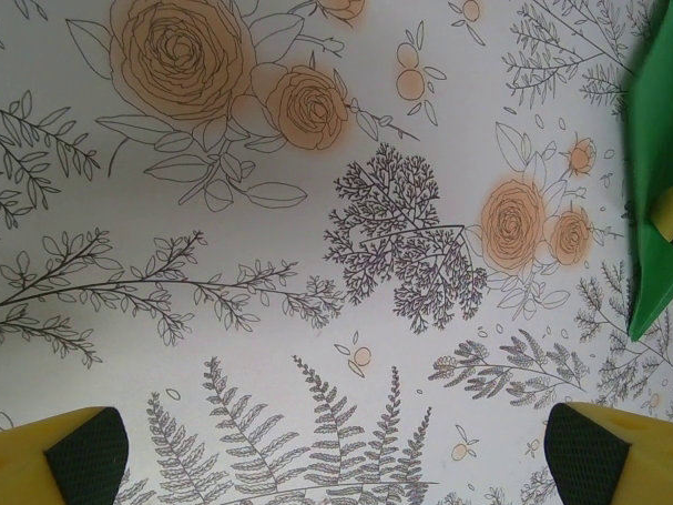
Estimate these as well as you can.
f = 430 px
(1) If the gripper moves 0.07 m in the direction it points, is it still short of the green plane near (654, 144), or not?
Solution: Yes
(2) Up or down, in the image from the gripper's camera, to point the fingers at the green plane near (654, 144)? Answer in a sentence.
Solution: In the wrist camera frame, the gripper points at the green plane near (654, 144) by going up.
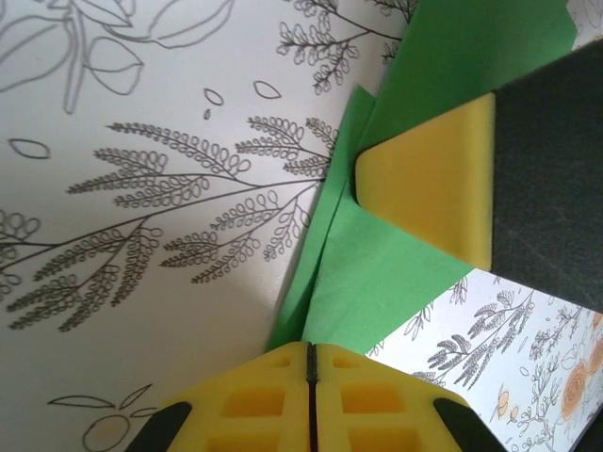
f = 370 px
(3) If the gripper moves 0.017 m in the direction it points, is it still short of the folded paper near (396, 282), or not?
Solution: Yes
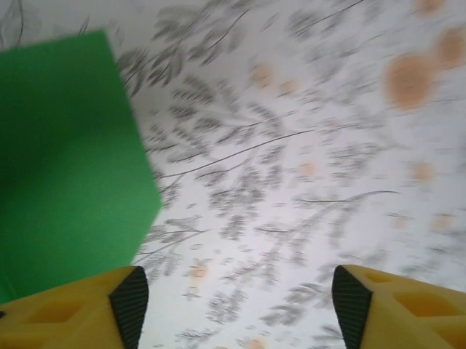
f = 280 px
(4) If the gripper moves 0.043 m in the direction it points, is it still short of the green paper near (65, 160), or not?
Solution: Yes
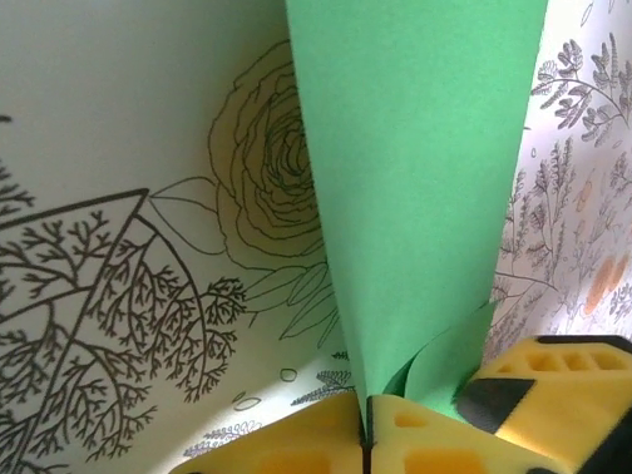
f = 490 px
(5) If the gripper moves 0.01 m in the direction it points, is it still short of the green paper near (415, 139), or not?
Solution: Yes
